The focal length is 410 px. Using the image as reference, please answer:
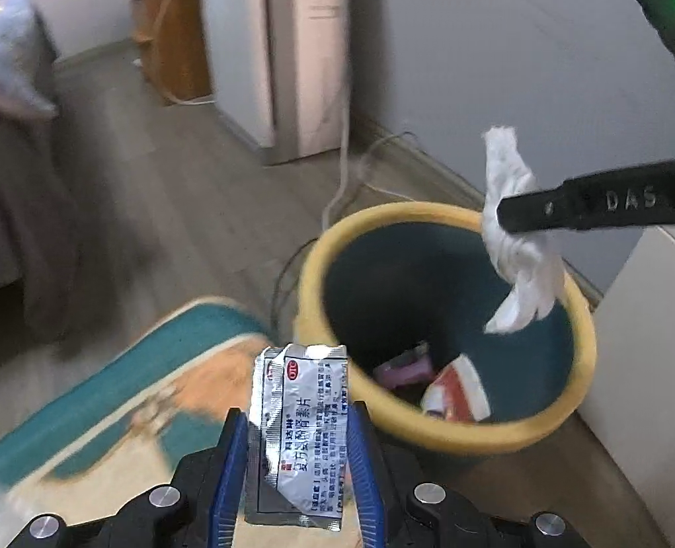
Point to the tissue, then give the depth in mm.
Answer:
(524, 259), 187 mm

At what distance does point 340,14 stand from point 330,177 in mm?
397

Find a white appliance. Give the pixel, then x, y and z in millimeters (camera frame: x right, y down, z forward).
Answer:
(293, 28), at (-82, -536, 764)

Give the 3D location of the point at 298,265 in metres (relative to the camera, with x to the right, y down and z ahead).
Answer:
(-0.069, -0.016, 0.722)

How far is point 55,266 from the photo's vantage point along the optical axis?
0.594 meters

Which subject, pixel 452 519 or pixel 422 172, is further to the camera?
pixel 422 172

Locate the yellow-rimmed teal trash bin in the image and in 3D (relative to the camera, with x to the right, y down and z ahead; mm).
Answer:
(587, 358), at (205, 62, 281)

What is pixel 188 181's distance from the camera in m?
0.922

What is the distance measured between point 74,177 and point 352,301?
984mm

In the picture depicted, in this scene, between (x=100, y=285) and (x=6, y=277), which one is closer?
(x=6, y=277)

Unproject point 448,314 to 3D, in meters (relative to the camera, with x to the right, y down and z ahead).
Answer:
(0.136, 0.047, 0.484)

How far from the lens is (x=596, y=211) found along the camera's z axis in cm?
10.9

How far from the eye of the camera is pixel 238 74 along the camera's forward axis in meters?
0.891

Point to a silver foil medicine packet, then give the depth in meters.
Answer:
(303,411), 0.115 meters

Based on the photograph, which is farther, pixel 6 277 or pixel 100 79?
pixel 100 79

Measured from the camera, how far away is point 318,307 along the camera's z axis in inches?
11.81

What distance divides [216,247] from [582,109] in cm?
69.0

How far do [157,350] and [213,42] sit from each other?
3.201ft

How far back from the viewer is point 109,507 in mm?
209

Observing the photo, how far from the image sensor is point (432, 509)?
6.8cm

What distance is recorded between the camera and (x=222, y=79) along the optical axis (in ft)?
3.317
